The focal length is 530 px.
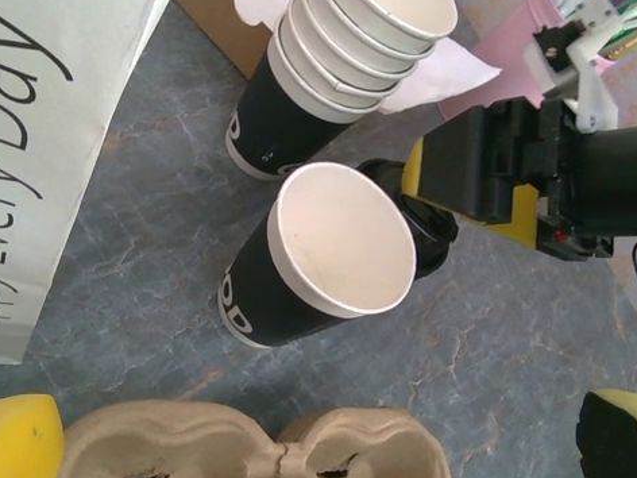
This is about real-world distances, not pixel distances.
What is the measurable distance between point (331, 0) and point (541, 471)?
391 mm

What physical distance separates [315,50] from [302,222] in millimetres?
100

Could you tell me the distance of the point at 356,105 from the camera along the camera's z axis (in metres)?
0.332

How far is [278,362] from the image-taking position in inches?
13.77

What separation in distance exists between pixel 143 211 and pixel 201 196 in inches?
1.77

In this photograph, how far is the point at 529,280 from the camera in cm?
54.6

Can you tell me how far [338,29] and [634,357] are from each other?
51.4cm

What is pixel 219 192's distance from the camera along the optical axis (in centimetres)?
38.5

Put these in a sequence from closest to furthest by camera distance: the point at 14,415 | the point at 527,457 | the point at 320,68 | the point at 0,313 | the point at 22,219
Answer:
the point at 14,415 < the point at 22,219 < the point at 0,313 < the point at 320,68 < the point at 527,457

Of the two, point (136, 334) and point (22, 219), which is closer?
point (22, 219)

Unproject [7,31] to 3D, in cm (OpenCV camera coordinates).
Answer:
(-5.6, -3.8, 9.3)

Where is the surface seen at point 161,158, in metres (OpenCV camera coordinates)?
(-0.111, -0.057, 0.370)

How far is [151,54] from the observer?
407 mm

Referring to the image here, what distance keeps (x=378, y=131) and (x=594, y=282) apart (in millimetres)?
314

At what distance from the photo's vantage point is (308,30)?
29.9cm

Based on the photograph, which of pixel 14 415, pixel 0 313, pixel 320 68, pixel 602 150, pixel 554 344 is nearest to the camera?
pixel 14 415

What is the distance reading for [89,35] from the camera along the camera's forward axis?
0.309ft

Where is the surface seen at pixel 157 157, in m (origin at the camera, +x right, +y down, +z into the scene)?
(-0.113, -0.057, 0.369)

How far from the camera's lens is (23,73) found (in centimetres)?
10.1

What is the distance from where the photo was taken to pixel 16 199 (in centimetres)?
14.0

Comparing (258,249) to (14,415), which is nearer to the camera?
(14,415)

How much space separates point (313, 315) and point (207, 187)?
150 millimetres

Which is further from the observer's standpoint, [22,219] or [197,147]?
[197,147]
